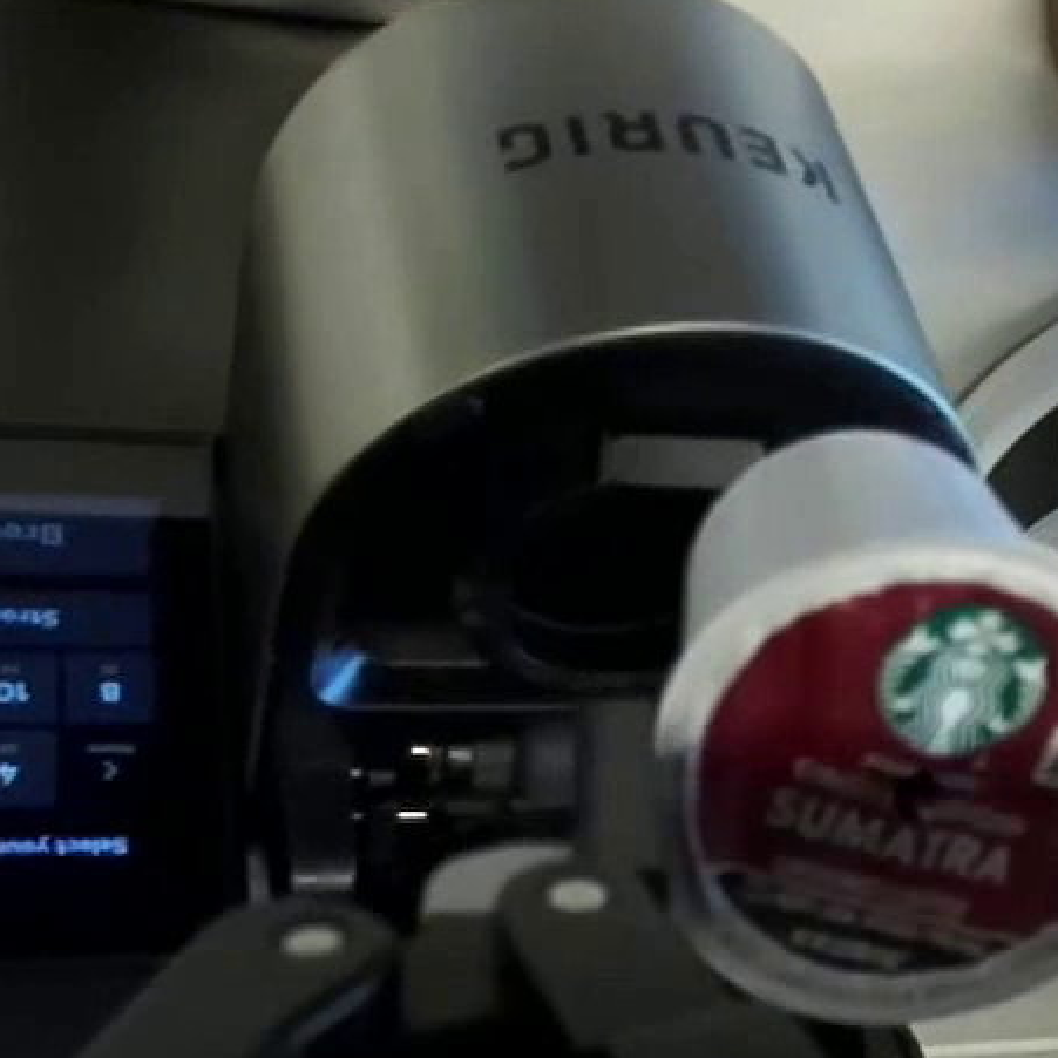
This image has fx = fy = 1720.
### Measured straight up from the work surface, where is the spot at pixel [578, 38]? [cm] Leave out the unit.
22.2

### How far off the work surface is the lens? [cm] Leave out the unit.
46.4

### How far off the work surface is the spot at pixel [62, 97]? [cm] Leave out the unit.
8.2

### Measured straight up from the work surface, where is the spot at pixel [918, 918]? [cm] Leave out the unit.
40.1

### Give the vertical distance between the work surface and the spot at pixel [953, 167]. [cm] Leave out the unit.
0.0

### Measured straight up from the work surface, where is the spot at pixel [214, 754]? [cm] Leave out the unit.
28.3

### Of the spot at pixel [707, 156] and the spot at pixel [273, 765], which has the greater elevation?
spot at pixel [273, 765]

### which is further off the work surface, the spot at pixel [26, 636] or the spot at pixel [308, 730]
spot at pixel [308, 730]

